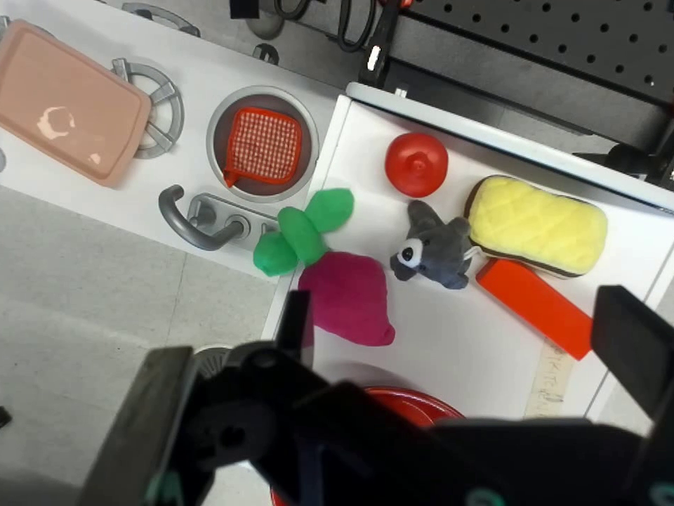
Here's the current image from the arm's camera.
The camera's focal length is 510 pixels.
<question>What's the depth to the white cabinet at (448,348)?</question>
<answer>15.0 inches</answer>
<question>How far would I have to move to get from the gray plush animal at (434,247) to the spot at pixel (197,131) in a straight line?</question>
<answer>21.3 inches</answer>
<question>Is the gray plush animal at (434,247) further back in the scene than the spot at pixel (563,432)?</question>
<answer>Yes</answer>
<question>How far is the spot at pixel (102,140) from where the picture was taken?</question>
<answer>29.5 inches</answer>
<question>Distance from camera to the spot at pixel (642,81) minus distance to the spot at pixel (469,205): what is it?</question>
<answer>4.0 inches</answer>
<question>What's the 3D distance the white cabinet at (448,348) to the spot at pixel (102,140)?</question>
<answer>23.6 inches</answer>
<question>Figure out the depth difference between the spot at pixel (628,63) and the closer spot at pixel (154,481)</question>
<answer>13.3 inches</answer>
